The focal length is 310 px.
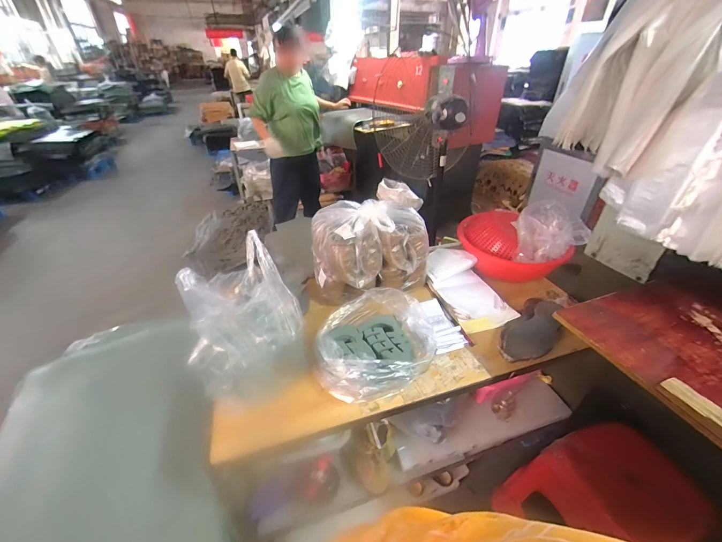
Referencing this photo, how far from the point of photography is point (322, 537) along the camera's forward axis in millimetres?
1032

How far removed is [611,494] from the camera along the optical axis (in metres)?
0.838

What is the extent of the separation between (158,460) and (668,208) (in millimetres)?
1558

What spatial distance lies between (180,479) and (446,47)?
103.06 inches

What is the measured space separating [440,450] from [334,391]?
557mm

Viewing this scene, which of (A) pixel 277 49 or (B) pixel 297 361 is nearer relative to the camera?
(B) pixel 297 361

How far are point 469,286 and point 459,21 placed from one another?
1.896 m

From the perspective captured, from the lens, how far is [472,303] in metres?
1.100

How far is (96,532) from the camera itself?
803 mm

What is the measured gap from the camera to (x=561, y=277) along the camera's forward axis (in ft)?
3.880

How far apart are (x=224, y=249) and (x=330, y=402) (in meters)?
2.203

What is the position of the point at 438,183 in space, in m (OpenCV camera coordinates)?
(0.451, -0.510, 1.816)

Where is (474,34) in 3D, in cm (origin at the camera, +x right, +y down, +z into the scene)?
(76.4, -158.7, 209.2)

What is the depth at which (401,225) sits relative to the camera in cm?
107.2

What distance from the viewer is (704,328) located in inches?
28.06

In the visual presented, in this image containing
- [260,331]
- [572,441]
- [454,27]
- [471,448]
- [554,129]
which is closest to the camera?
[260,331]

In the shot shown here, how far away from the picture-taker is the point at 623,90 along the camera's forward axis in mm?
815

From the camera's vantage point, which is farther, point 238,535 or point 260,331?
point 238,535

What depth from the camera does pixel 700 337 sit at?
688 mm

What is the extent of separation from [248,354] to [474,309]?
761 mm

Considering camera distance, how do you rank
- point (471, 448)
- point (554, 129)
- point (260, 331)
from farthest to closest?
point (471, 448) → point (554, 129) → point (260, 331)

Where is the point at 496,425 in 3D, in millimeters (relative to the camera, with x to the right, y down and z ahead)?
(525, 597, 1205)

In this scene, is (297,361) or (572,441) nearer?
(297,361)
